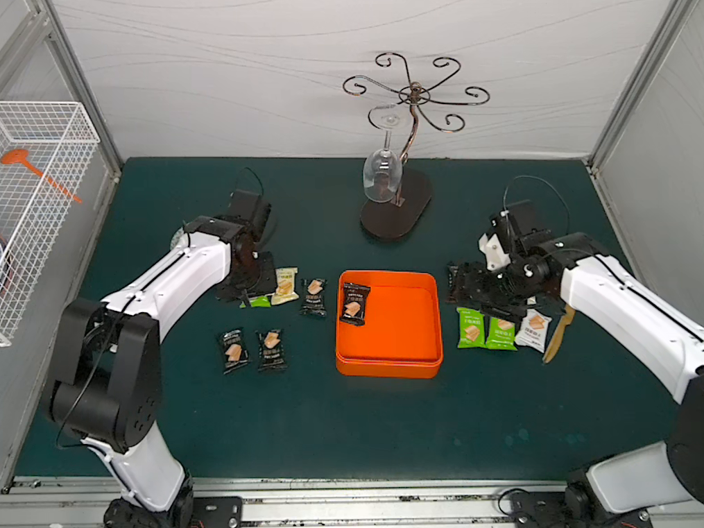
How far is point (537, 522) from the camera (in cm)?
74.7
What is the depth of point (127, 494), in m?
0.610
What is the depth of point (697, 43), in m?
0.938
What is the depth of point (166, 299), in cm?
52.8
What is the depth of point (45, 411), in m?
0.479
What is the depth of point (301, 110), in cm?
115.6
